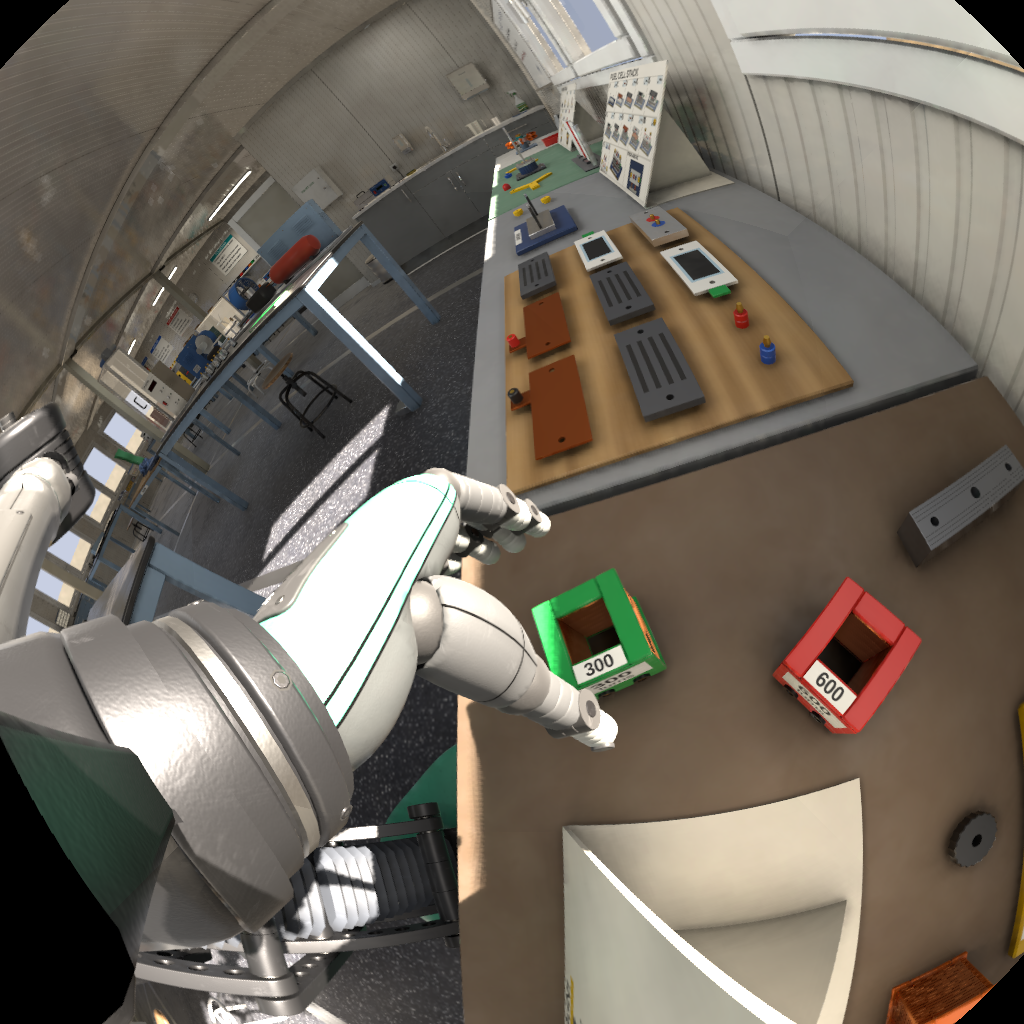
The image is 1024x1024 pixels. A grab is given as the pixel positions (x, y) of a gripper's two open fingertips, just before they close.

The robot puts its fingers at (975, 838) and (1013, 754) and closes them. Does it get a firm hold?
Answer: No

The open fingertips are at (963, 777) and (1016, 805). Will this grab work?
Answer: No

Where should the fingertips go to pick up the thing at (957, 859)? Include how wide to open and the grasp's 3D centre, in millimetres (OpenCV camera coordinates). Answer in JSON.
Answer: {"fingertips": [[944, 877], [988, 795]], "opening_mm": 57, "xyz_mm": [273, 195, 67]}

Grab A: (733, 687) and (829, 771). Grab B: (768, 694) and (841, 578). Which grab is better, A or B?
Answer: B

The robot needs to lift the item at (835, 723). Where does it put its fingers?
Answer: [[787, 626], [882, 711]]

